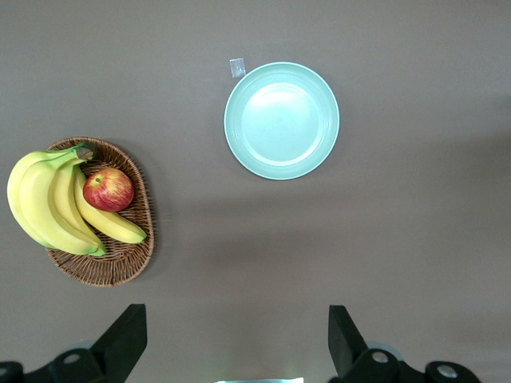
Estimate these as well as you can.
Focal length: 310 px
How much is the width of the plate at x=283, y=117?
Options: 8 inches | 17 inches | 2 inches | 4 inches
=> 8 inches
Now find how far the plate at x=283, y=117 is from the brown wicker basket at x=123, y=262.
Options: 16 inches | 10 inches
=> 16 inches
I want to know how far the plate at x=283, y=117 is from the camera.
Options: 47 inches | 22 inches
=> 22 inches
